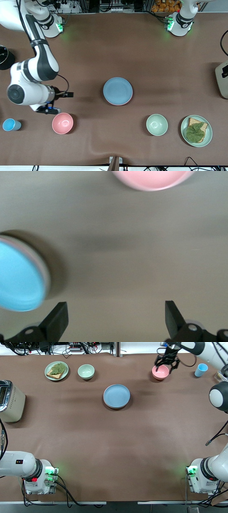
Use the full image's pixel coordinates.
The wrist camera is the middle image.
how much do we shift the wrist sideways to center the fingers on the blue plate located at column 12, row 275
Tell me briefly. Estimate: 26.6 centimeters left.
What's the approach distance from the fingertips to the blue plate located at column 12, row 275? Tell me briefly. That'd be 22.9 centimeters.
